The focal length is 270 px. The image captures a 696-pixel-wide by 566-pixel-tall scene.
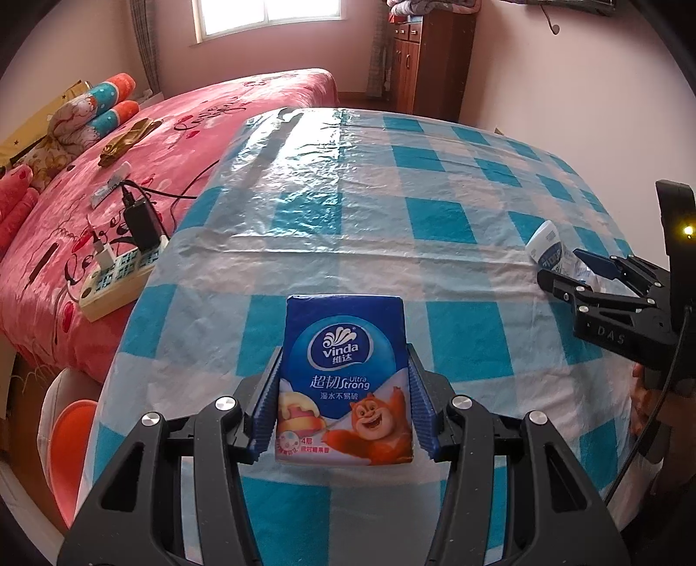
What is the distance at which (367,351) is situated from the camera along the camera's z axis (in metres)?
0.103

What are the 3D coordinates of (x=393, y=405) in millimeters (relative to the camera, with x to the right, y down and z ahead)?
(18, 45, 92)

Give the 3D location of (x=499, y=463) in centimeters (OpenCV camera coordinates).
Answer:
(8.8, 10.1, 10.7)

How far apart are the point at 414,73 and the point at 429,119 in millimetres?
1278

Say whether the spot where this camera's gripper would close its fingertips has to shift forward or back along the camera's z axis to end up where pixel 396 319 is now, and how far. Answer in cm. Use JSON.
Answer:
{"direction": "back", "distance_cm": 1.9}

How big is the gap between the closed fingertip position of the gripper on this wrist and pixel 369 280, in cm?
6.3

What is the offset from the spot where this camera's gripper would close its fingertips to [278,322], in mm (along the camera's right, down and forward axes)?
(-40, -12, 27)

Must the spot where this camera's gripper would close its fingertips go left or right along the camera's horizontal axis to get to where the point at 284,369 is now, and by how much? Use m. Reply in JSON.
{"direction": "left", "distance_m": 0.023}

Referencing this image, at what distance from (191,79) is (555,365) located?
10.396 ft

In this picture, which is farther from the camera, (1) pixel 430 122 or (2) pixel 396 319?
(1) pixel 430 122

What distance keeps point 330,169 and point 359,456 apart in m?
0.252

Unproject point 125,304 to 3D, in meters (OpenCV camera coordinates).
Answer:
(-0.290, 0.026, 0.265)

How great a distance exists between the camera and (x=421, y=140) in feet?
1.025

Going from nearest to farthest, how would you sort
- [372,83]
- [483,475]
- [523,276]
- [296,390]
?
1. [483,475]
2. [296,390]
3. [523,276]
4. [372,83]

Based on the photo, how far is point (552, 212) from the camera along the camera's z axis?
0.243 m

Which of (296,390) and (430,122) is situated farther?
(430,122)

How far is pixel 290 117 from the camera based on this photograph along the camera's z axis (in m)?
0.339

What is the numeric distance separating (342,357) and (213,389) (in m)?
0.085

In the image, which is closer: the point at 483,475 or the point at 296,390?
the point at 483,475

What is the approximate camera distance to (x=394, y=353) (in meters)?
0.103

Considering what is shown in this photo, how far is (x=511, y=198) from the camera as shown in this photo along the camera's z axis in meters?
0.248

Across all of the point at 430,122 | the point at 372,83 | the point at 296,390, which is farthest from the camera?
the point at 372,83

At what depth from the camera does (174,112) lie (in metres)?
0.863

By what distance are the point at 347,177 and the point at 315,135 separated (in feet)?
0.375

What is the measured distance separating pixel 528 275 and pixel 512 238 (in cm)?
4.3

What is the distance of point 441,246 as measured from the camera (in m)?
0.198

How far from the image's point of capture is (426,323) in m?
0.160
